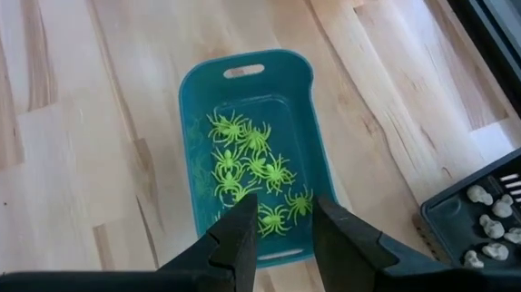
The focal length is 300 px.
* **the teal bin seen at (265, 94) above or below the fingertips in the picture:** above
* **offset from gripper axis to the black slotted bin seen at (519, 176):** right 20.1 centimetres, then down 4.1 centimetres
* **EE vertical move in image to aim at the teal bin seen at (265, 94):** up
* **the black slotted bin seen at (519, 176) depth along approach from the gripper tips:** 12.5 centimetres
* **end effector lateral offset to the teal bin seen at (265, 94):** left 0.8 centimetres
